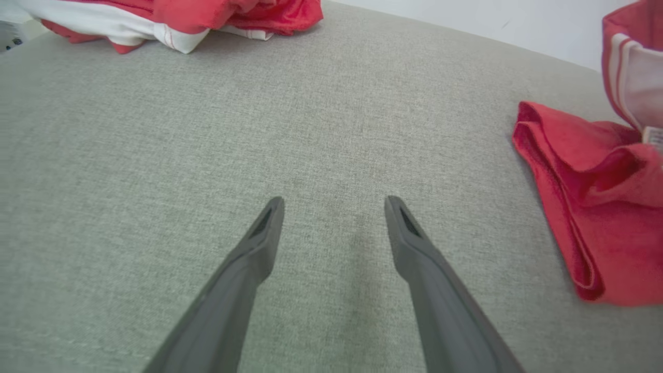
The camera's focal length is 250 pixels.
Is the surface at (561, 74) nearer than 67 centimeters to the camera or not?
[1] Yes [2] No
1
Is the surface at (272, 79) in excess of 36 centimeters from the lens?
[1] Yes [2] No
2
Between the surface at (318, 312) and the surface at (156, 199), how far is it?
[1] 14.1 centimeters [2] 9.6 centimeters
2
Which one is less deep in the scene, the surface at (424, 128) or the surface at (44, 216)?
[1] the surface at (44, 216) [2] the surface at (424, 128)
1
